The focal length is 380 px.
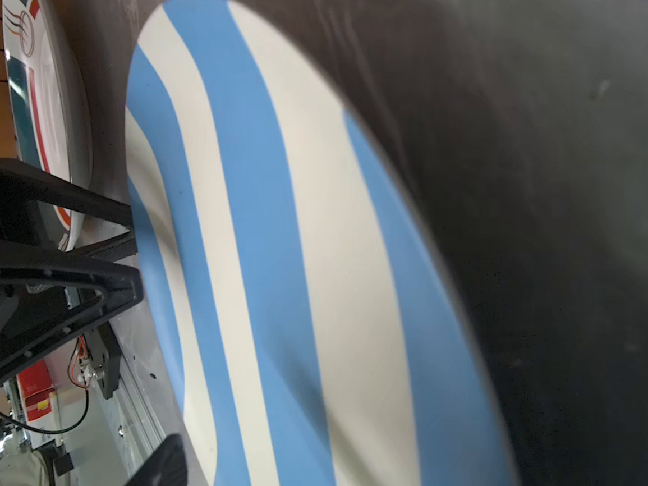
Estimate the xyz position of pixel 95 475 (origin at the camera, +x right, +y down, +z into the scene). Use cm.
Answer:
(-31.1, 29.3, 49.9)

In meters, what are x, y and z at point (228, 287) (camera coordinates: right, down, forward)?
(-0.035, 0.015, 0.133)

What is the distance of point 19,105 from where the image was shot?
34.9 centimetres

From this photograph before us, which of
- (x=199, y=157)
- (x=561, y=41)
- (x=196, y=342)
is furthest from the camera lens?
(x=196, y=342)

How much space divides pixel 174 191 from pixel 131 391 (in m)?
0.23

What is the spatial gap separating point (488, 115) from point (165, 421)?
0.26 meters

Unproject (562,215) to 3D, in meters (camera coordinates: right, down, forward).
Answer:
(0.044, -0.005, 0.072)

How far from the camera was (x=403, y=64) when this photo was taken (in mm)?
88

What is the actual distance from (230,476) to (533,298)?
0.467ft

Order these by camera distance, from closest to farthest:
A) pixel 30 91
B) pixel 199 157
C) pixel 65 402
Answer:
pixel 199 157, pixel 30 91, pixel 65 402

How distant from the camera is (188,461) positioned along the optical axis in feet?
0.28

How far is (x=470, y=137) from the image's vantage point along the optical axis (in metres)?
0.08

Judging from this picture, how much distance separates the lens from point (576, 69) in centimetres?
6.7

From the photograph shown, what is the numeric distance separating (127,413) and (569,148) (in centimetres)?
36.9

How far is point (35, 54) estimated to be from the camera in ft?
1.02

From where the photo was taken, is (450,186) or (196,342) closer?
(450,186)

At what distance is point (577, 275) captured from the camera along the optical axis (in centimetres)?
7.2

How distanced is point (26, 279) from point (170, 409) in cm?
13.6

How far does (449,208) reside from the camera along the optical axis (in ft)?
0.28

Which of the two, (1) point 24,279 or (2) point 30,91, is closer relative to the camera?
(1) point 24,279

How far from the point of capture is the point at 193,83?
0.378ft

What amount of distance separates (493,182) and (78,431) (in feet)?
2.22

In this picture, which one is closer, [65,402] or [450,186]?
[450,186]
